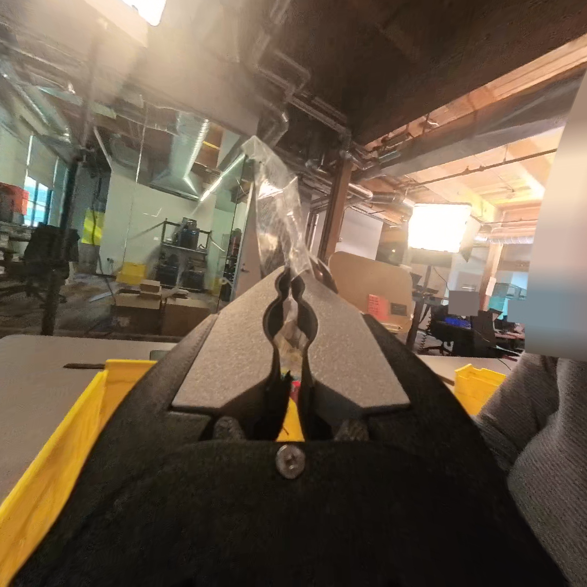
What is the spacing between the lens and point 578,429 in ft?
0.717

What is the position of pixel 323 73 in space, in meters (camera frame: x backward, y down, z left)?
(-2.625, -2.341, -0.321)

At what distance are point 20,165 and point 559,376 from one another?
24.282ft

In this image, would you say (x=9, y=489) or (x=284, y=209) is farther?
(x=9, y=489)

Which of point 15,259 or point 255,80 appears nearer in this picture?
point 255,80

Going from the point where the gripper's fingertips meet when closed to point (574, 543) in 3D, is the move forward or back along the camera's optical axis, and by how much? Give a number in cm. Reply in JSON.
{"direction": "forward", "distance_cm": 2.5}

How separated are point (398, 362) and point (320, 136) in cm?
412.2

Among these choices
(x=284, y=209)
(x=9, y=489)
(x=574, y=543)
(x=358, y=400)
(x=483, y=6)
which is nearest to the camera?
(x=358, y=400)

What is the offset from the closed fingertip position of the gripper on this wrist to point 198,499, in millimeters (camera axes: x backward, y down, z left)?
(107, 53, 18)

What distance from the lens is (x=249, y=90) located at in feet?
8.257

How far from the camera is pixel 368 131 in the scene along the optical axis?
3025mm

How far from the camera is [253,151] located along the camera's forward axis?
155mm

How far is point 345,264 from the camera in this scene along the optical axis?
80.9 cm

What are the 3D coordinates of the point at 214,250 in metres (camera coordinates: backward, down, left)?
(-4.897, -0.854, 1.572)

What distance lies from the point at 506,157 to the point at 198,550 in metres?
4.736

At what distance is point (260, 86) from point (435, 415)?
337.4cm

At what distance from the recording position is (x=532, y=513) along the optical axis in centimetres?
21.3

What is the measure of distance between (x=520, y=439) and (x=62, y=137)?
6.738m

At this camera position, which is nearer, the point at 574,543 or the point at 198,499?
the point at 198,499

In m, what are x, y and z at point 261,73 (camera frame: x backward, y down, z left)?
(-2.406, -2.149, 0.309)

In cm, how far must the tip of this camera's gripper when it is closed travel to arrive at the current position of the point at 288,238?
2.5

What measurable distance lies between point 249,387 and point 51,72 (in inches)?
186.11

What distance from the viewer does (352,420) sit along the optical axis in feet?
0.203

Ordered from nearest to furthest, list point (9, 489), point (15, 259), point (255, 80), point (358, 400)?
1. point (358, 400)
2. point (9, 489)
3. point (255, 80)
4. point (15, 259)

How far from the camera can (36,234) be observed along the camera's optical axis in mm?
2717

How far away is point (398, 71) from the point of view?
245.4 centimetres

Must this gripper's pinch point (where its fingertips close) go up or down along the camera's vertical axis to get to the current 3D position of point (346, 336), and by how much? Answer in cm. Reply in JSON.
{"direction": "down", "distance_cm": 3.0}
